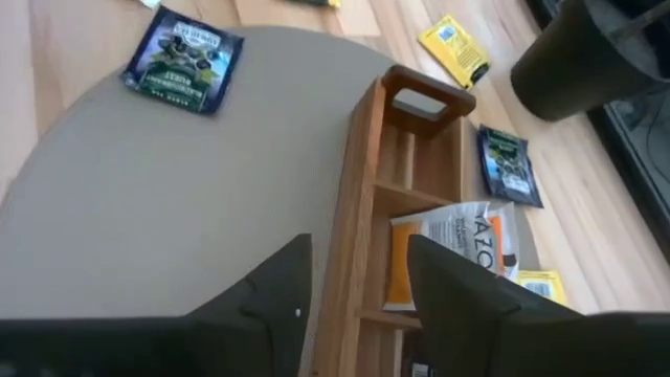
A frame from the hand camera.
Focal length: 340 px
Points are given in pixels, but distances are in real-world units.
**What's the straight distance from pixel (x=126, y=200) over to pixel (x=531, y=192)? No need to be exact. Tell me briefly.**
Approximately 33 cm.

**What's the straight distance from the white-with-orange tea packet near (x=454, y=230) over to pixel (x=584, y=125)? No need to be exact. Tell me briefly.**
Approximately 31 cm.

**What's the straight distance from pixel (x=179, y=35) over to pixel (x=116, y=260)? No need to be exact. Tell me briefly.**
Approximately 16 cm.

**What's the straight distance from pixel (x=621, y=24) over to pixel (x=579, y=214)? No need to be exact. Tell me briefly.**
Approximately 19 cm.

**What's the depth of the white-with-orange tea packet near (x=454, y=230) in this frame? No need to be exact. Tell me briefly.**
Roughly 20 cm.

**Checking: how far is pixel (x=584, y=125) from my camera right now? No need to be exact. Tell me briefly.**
About 40 cm.

